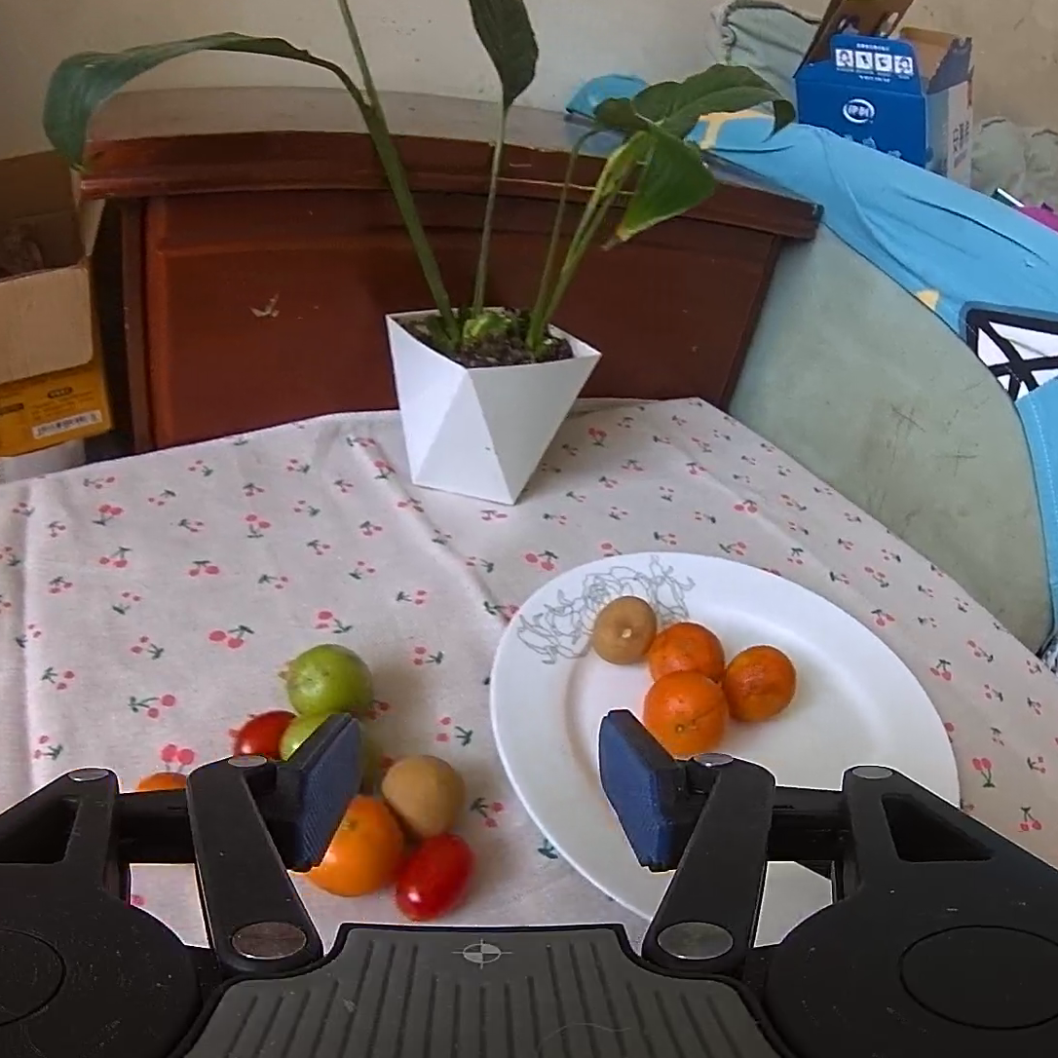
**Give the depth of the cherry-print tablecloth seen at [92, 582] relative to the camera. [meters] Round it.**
Depth: 0.29 meters.

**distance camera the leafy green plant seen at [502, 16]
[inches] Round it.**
Its depth is about 12 inches.

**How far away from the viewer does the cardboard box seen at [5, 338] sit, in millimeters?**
It's 394 millimeters away.

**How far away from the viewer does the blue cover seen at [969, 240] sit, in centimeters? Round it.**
Looks like 37 centimeters.

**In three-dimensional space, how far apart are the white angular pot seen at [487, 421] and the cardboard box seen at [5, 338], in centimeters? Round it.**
That's roughly 33 centimeters.

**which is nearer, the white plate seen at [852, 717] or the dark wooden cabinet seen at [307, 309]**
The white plate is the nearer one.

